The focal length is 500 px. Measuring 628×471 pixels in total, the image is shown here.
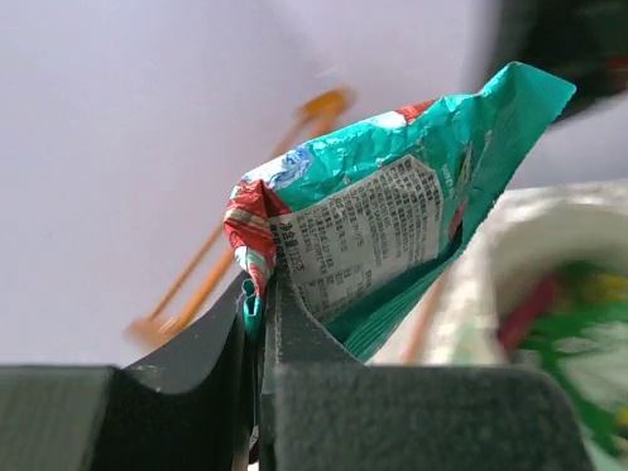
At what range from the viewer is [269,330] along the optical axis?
0.311 feet

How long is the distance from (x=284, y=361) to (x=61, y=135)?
2.201 ft

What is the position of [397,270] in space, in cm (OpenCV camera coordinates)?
(2.6, 1.1, 15.7)

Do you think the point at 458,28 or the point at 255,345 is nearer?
the point at 255,345

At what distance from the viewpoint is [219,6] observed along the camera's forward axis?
793mm

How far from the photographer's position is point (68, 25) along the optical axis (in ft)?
2.105

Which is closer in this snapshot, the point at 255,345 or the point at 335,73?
the point at 255,345

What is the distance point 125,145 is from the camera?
27.46 inches

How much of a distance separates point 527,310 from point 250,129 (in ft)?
1.794

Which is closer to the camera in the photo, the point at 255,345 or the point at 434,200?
the point at 255,345

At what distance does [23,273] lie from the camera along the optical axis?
617mm

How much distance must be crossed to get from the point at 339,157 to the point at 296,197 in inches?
0.69

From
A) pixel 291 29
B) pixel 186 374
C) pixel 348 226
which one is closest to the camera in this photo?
pixel 186 374

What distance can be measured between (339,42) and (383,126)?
795 mm

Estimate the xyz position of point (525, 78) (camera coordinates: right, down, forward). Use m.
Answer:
(0.069, -0.051, 0.162)

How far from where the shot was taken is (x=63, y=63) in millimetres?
640

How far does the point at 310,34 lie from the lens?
894mm

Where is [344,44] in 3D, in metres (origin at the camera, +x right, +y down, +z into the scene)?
(0.054, -0.339, 0.871)

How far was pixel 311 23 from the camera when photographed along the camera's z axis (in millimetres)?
876

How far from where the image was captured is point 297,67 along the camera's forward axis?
0.897m

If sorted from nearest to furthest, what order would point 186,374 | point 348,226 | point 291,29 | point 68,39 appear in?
point 186,374
point 348,226
point 68,39
point 291,29

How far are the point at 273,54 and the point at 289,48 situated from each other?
41mm

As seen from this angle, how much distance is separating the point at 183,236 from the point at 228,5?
1.287 feet
